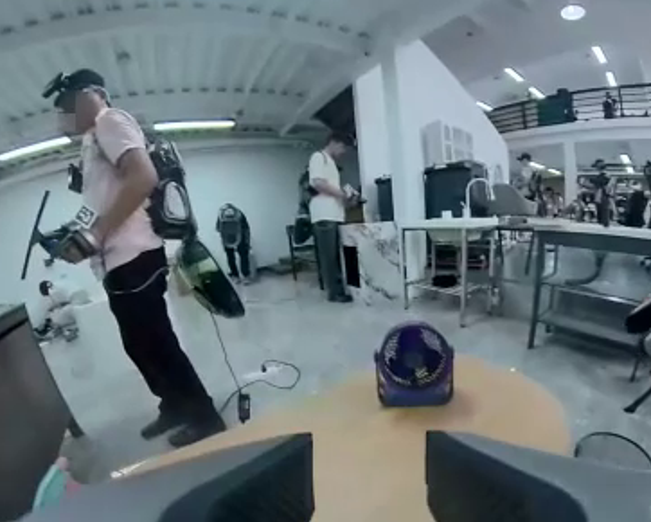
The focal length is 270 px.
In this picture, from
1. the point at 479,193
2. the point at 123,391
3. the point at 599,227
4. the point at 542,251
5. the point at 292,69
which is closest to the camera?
the point at 599,227

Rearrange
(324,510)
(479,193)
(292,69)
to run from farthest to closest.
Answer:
1. (292,69)
2. (479,193)
3. (324,510)

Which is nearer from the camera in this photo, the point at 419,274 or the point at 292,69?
the point at 419,274

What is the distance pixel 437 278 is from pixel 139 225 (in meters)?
2.149

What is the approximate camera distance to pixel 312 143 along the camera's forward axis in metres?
5.517

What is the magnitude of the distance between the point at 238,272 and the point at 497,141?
18.557ft

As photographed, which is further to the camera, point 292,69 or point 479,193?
point 292,69

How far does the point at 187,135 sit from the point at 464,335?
5187mm

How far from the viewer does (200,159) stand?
15.712 ft

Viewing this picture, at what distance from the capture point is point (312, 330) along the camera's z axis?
2.204 meters

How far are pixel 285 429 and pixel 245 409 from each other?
2.709 feet

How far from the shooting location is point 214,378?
1.586 metres

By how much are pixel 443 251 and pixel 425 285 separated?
1.731ft

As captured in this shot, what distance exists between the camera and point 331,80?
3.318 meters

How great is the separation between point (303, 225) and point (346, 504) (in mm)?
2822

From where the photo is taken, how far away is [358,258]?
2613mm

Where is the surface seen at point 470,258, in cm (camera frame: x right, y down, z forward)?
(138.2, -5.6, 240.0)

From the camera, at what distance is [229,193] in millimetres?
5076

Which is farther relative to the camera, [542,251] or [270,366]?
[270,366]

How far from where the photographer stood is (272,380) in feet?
4.884

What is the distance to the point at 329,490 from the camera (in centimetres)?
34.5

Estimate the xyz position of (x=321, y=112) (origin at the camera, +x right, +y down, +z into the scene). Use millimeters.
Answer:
(-121, -2495, 4410)

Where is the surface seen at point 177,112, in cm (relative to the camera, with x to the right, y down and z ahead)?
(-216.4, -217.7, 363.4)
